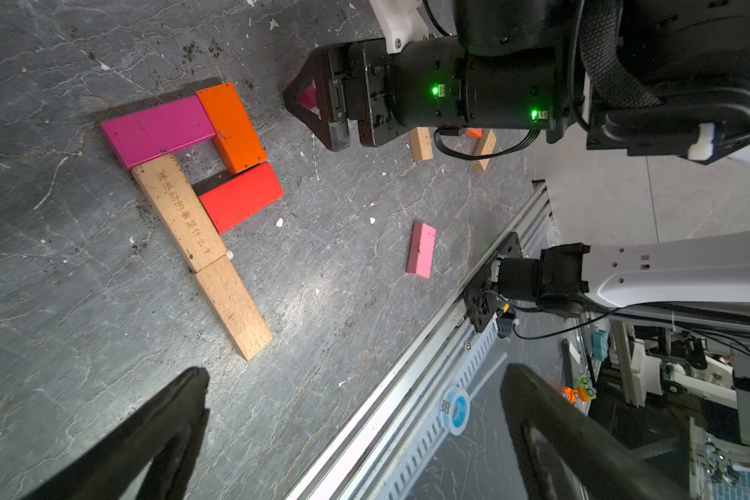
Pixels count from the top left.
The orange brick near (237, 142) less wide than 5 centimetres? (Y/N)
Y.
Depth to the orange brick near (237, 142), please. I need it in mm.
235 millimetres.
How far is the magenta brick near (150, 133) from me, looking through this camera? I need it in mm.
198 millimetres.
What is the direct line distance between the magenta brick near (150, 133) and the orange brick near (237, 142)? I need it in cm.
5.7 centimetres.
